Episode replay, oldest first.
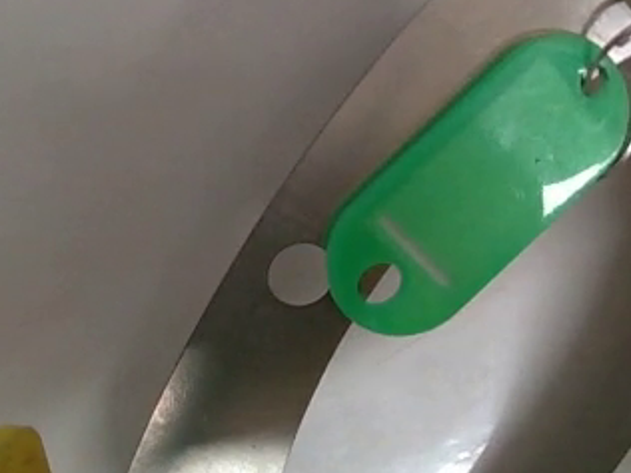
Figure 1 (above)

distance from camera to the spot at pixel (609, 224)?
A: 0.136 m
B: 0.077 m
A: 0.136 m
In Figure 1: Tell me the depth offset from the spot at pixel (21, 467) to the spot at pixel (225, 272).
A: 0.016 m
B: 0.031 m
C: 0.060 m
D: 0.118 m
B: 0.031 m
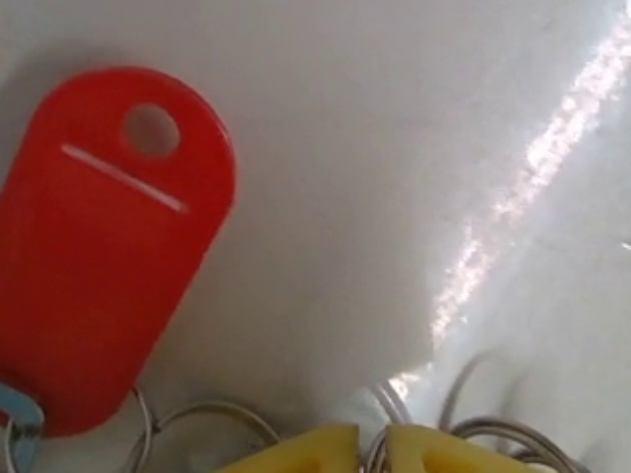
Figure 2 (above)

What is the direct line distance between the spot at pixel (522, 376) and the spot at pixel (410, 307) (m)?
0.020 m
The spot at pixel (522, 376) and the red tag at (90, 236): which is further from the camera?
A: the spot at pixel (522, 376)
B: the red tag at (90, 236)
A: the spot at pixel (522, 376)
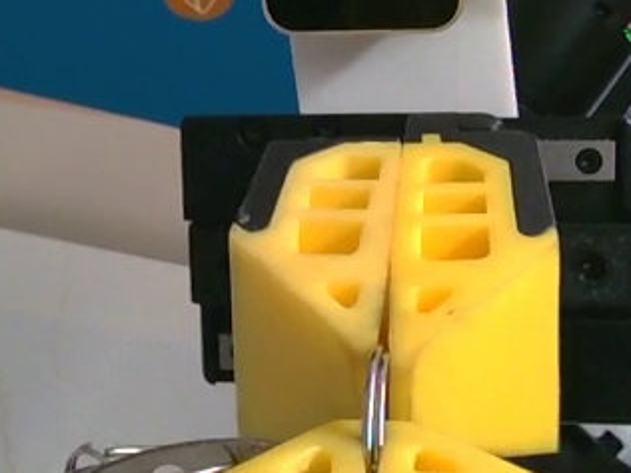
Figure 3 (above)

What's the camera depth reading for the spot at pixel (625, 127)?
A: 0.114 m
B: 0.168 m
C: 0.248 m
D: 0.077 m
B: 0.168 m
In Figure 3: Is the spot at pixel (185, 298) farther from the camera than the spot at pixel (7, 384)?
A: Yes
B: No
A: Yes
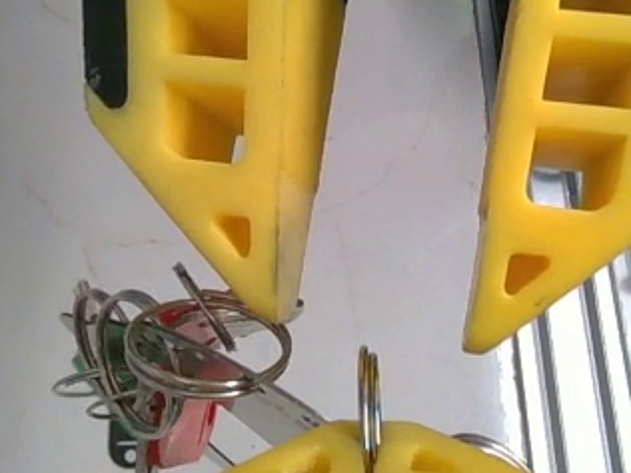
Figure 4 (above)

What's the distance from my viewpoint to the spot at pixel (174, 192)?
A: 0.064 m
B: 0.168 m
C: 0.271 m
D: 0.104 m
D: 0.104 m
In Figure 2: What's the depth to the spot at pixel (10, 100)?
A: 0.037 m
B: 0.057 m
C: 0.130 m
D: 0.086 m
D: 0.086 m
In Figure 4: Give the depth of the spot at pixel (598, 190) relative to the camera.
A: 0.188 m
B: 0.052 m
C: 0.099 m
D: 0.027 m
C: 0.099 m
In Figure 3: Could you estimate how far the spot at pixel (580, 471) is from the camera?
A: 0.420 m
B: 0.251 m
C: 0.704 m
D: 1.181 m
A: 0.420 m
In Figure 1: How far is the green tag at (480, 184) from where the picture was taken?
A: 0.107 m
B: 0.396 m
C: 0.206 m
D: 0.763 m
A: 0.107 m
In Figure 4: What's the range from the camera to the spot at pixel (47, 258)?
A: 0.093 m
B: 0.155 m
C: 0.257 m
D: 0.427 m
D: 0.427 m
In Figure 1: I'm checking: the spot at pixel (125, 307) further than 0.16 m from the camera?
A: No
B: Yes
A: No
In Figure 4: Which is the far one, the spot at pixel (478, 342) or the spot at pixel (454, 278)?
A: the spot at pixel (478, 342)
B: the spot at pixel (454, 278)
B: the spot at pixel (454, 278)
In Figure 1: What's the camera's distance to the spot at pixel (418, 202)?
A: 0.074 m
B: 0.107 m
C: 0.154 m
B: 0.107 m
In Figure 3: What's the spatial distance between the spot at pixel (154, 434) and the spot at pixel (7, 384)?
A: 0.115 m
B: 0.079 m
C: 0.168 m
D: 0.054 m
A: 0.115 m
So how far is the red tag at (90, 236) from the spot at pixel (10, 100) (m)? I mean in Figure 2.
0.017 m
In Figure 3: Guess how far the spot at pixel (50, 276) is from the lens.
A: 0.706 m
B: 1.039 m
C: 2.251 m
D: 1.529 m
A: 0.706 m
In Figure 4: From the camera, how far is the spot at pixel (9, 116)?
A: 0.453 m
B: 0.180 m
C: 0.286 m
A: 0.453 m
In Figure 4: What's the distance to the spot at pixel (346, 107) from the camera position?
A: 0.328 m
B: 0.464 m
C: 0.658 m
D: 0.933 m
B: 0.464 m
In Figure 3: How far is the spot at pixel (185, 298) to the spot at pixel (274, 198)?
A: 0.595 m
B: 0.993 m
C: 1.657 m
A: 0.595 m
